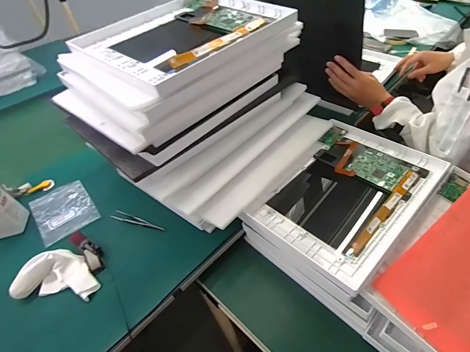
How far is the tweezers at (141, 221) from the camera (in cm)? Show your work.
Opposite edges: (111, 215), (165, 230)
True size parallel to the image plane ~ 10.4 cm
Apparent size = sqrt((165 - 111)**2 + (230 - 215)**2) = 56 px
Focal length ~ 290 px
Depth = focal length * true size / apparent size = 290 * 10.4 / 56 = 53.9 cm
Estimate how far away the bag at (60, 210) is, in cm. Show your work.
Opposite edges: (37, 225), (90, 197)
True size parallel to the image plane ~ 12.0 cm
Apparent size = sqrt((90 - 37)**2 + (225 - 197)**2) = 60 px
Depth = focal length * true size / apparent size = 290 * 12.0 / 60 = 58.0 cm
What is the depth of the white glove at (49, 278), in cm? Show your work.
Opposite edges: (11, 283), (100, 286)
True size parallel to the image plane ~ 14.2 cm
Apparent size = sqrt((100 - 11)**2 + (286 - 283)**2) = 89 px
Depth = focal length * true size / apparent size = 290 * 14.2 / 89 = 46.3 cm
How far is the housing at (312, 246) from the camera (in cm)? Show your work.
Opposite edges: (401, 144), (305, 274)
True size parallel to the image plane ~ 28.1 cm
Apparent size = sqrt((401 - 305)**2 + (274 - 144)**2) = 162 px
Depth = focal length * true size / apparent size = 290 * 28.1 / 162 = 50.3 cm
